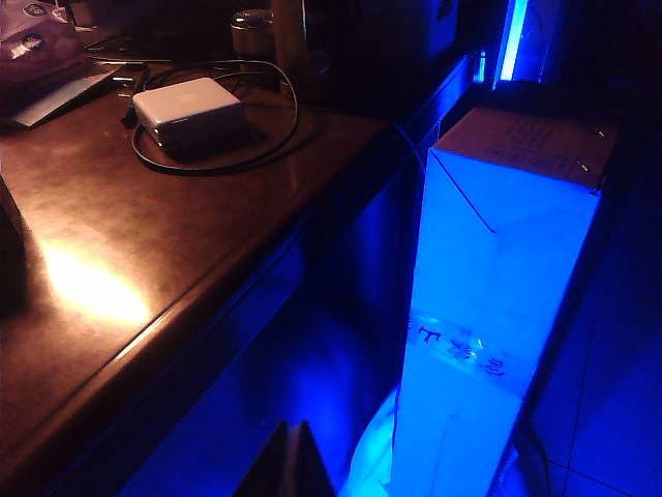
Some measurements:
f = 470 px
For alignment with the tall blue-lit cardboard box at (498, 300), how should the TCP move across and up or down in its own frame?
Right by 132 mm, down by 151 mm.
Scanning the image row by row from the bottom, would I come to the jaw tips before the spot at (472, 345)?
Yes.
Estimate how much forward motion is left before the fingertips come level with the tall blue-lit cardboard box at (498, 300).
238 mm.
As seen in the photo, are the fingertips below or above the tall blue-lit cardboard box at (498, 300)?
Below.
